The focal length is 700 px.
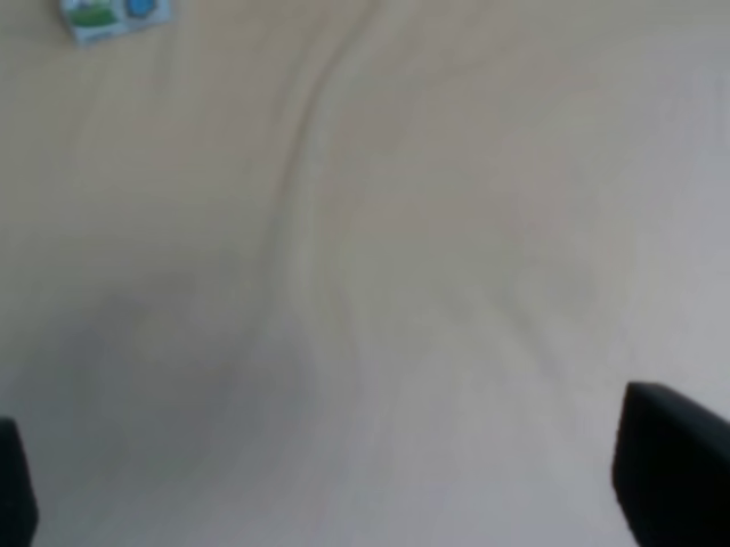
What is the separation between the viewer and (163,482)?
0.346 metres

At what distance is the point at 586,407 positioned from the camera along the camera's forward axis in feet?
1.214

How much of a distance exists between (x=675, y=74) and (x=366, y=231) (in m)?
0.234

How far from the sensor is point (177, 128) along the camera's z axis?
16.87 inches

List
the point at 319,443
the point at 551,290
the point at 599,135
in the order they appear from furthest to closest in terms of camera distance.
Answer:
the point at 599,135
the point at 551,290
the point at 319,443

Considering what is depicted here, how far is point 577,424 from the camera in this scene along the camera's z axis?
1.202ft

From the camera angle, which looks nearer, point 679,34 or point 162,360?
point 162,360

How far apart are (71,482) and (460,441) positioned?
19.3cm

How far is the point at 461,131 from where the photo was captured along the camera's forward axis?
17.19 inches

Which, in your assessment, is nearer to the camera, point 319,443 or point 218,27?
point 319,443

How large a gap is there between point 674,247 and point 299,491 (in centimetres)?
25.4

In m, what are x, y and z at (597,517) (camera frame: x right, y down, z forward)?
(0.111, 0.113, 0.348)

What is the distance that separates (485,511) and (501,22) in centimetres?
31.6

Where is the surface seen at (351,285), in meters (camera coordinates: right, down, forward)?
(-0.011, -0.002, 0.392)

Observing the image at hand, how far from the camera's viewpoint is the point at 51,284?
0.385m

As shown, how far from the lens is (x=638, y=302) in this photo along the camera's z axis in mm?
396

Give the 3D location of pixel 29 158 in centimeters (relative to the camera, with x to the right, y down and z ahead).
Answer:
(-20.1, -7.6, 41.5)

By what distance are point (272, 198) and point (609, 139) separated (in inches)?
8.35

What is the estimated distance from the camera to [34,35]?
45.1 cm

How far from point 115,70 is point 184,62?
42 millimetres

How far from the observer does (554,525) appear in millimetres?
346

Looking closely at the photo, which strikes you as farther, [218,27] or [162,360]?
[218,27]

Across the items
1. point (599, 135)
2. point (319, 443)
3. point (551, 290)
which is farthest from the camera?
point (599, 135)
